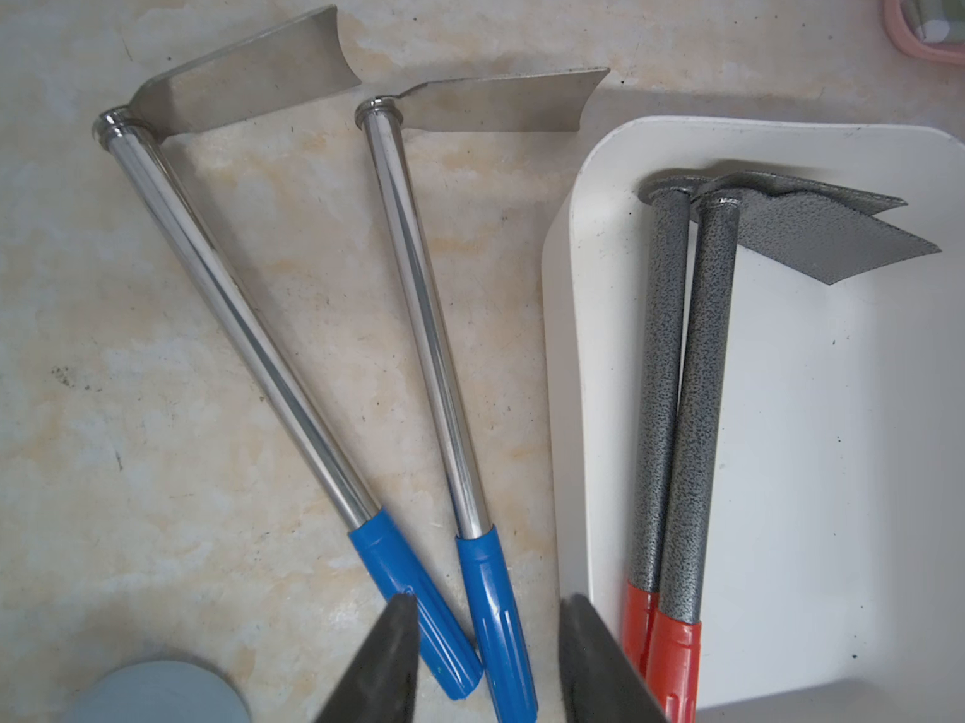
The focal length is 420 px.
(1) If a cloth were dragged sideways across the view toward the right, which would be the final one it met, the speckled rough-coated shaft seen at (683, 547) or the blade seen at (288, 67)?
Solution: The speckled rough-coated shaft
(2) Scanning the photo from its left edge to its right, does the centre come after or before the blade?
Solution: After
(3) From the camera's view, if the gripper moved a little rightward, would the space between it and the speckled rough-coated shaft get smaller or larger?
Solution: Smaller
